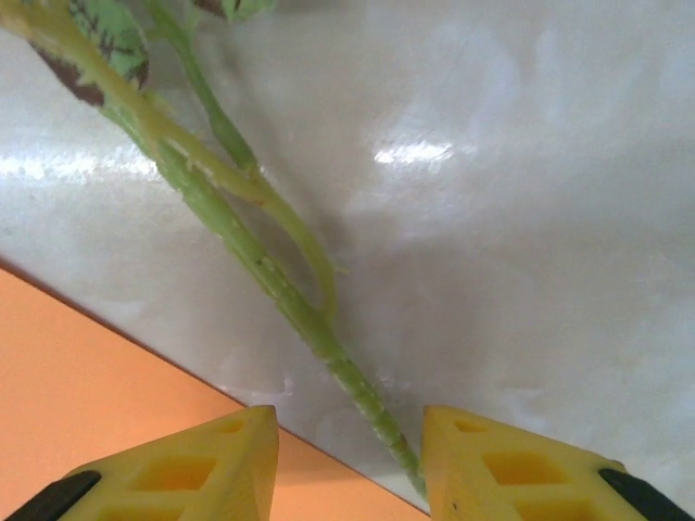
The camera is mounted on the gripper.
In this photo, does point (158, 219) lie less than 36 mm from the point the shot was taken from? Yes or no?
no
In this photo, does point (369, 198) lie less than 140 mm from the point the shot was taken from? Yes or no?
yes
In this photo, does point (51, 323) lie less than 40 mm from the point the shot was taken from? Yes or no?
no
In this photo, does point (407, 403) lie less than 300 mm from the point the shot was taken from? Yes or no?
yes
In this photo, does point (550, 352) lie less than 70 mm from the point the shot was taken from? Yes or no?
no
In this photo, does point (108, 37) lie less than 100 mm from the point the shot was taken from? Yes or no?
yes
